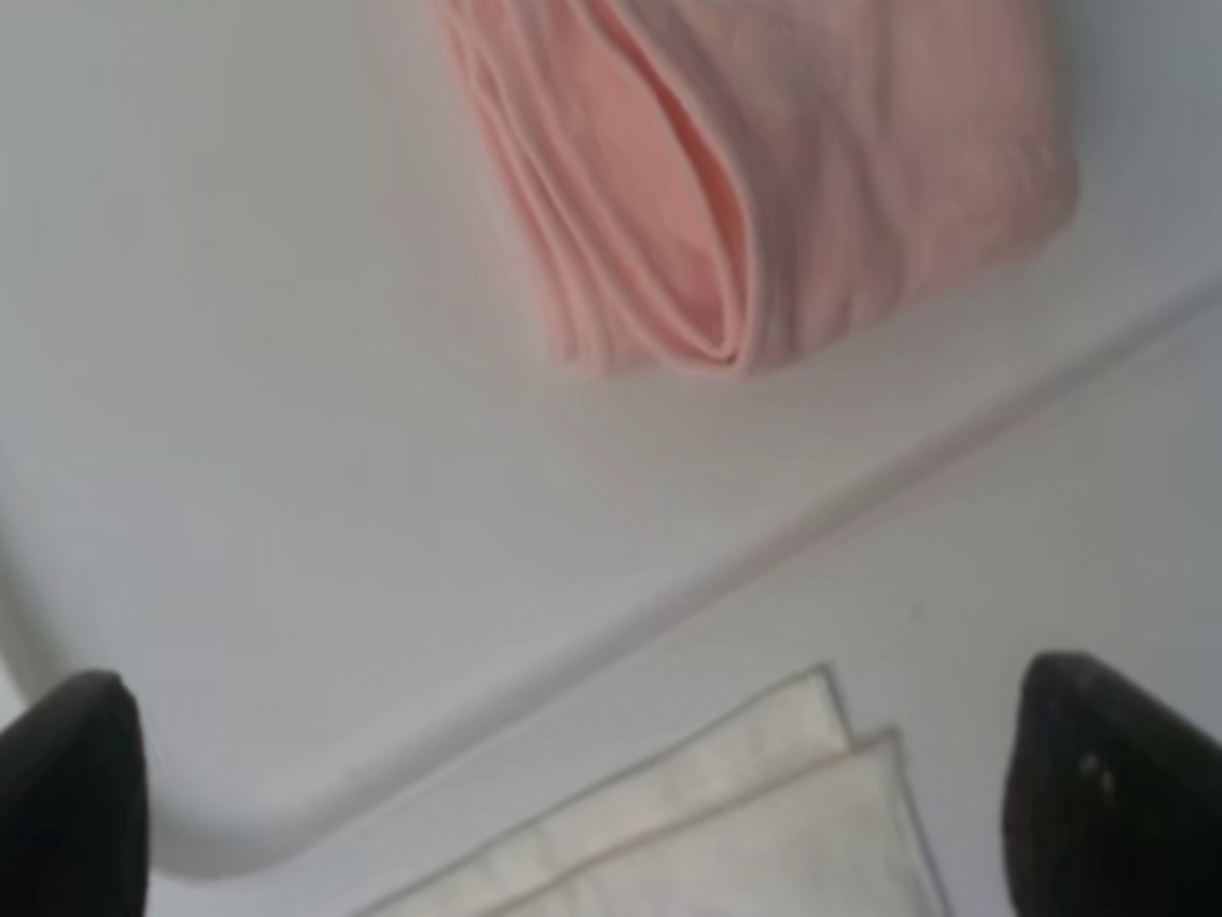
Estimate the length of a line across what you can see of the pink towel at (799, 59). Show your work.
Physical size ≈ 14.2 cm
Edge pixels: (479, 126), (1041, 9)
Apparent size = √((1041 − 479)² + (126 − 9)²) = 574 px
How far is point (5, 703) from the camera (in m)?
0.290
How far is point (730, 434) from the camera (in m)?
0.339
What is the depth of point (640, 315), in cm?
31.5
